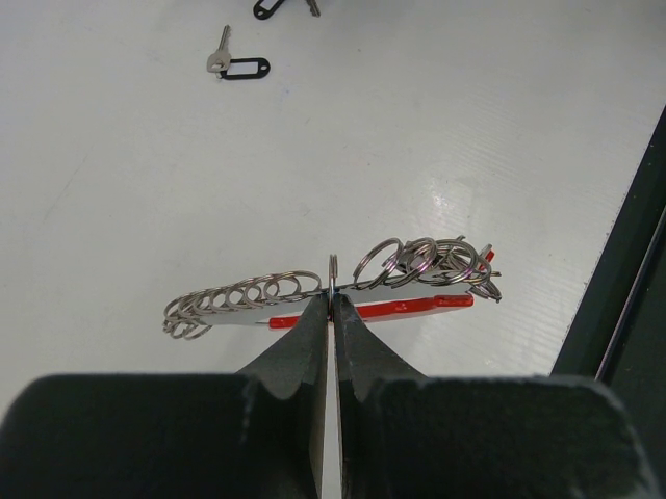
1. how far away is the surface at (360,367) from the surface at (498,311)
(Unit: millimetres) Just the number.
265
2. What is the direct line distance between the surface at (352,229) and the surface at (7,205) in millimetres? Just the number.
321
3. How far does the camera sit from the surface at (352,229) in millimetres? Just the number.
341
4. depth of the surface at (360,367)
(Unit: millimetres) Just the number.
82
